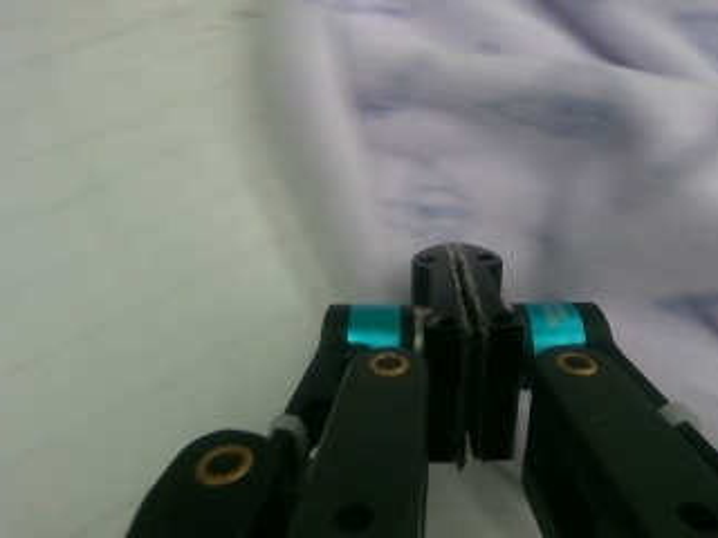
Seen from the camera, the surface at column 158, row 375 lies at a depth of 11.2cm.
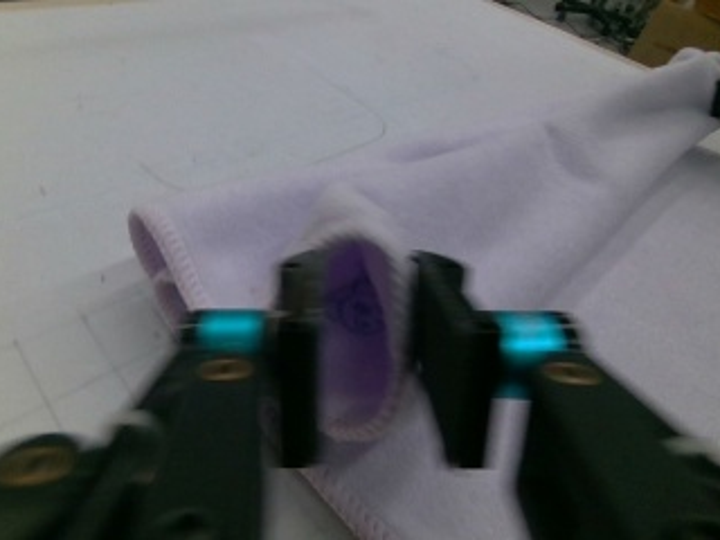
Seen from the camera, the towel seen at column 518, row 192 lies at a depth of 22.0cm.
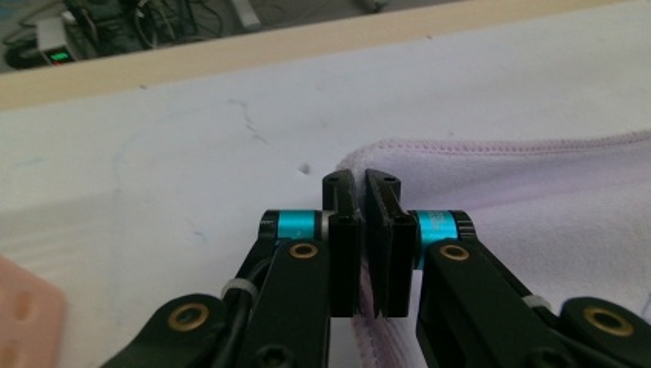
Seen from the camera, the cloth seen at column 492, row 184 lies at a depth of 15.7cm.
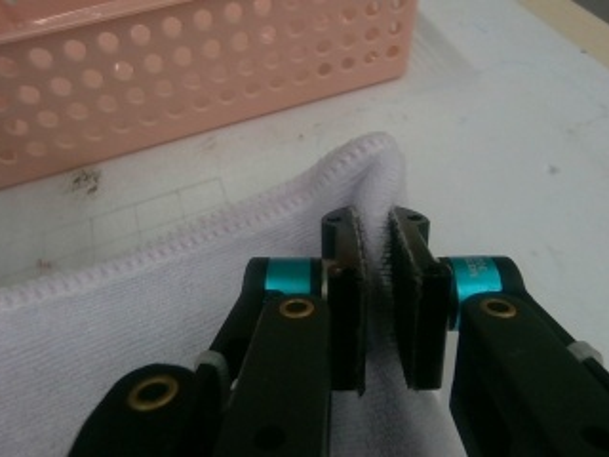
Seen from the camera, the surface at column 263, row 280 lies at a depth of 8.4cm.
